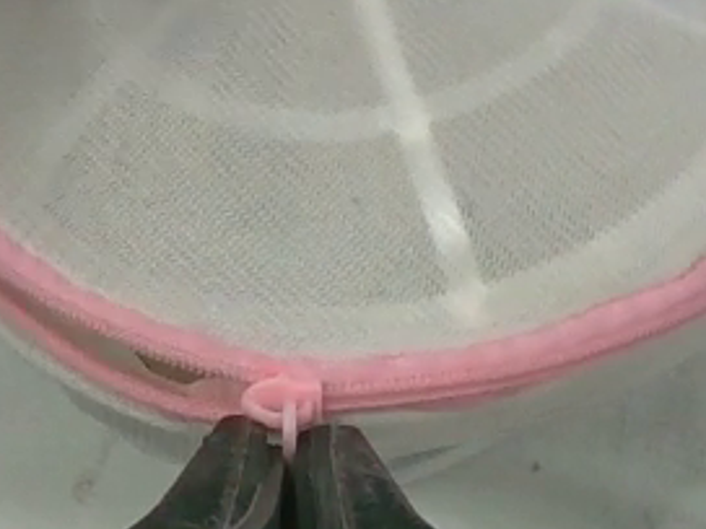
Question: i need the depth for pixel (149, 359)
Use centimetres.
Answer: 15.3 centimetres

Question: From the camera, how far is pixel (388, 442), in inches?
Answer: 6.1 inches

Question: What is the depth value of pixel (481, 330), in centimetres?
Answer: 15.3 centimetres

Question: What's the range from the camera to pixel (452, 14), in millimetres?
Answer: 177 millimetres

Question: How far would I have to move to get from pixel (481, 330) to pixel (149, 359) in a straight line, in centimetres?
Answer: 4.5 centimetres

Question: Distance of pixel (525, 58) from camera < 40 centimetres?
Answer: yep

